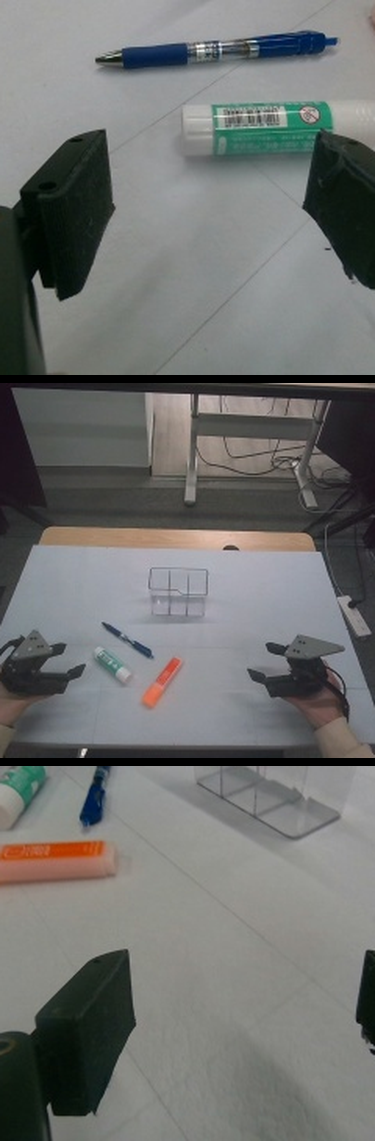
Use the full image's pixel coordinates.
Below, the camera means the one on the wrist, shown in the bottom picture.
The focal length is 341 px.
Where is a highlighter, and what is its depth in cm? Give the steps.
Location: (19, 860)
Opposite edges: (19, 844), (22, 881)
Apparent span = √((22 − 19)² + (881 − 844)²) = 37 px
Real span ≈ 2.5 cm
Depth = focal length × real span ÷ apparent span = 341 × 2.5 ÷ 37 = 23.0 cm
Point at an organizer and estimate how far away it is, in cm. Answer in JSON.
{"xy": [275, 797], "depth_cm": 26.3}
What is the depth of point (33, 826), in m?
0.270
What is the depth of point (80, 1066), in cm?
6.7
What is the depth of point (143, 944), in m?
0.191
